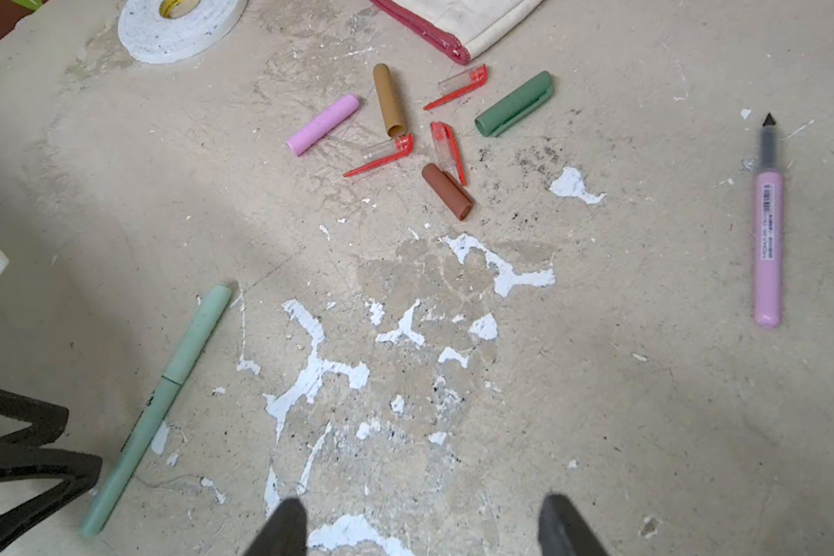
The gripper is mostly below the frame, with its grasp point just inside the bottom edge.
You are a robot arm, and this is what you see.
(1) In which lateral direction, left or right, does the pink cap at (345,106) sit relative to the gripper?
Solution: left
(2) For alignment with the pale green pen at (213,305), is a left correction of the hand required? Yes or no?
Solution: yes
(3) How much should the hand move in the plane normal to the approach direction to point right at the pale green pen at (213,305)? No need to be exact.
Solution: 0.12 metres to the left; 0.08 metres down
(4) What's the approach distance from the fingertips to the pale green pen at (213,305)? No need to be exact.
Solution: about 0.20 metres
